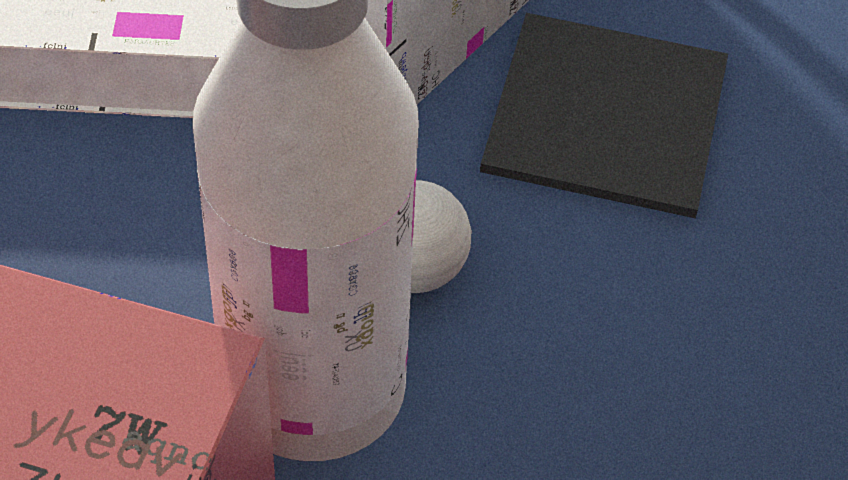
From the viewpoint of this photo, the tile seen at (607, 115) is 57.8 cm away.
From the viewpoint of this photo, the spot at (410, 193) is 42.9 cm away.
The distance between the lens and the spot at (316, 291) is 43.0 cm.
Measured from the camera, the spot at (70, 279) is 53.5 cm away.
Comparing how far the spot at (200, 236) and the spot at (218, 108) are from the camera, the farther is the spot at (200, 236).
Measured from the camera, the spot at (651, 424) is 51.0 cm away.
